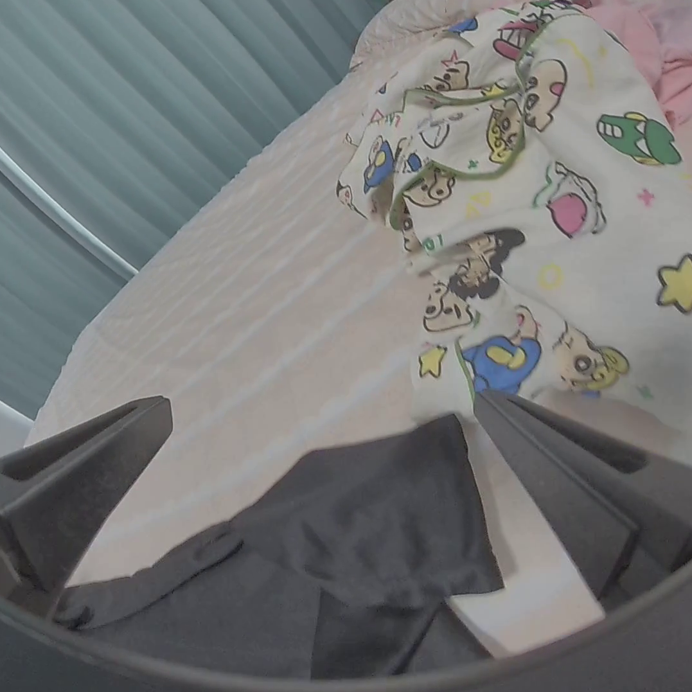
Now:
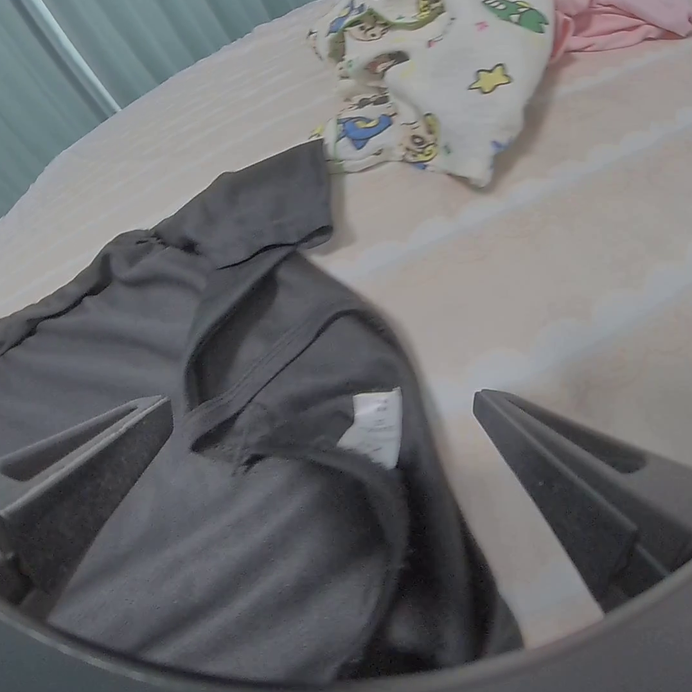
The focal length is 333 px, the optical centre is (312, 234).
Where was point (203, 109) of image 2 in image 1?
[232, 288]
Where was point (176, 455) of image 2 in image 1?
out of view
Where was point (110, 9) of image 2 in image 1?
[101, 173]
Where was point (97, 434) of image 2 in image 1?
on the gripper
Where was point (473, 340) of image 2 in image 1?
out of view
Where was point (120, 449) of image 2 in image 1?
on the gripper
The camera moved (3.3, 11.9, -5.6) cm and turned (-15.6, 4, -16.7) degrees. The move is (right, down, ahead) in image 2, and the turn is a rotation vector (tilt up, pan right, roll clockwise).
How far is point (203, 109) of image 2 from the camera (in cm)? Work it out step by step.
In image 1: (232, 288)
Lens distortion: too large to triangulate
Estimated depth: about 52.3 cm
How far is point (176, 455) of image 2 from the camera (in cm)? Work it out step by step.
In image 1: out of view, so can't triangulate
Estimated depth: about 13.6 cm
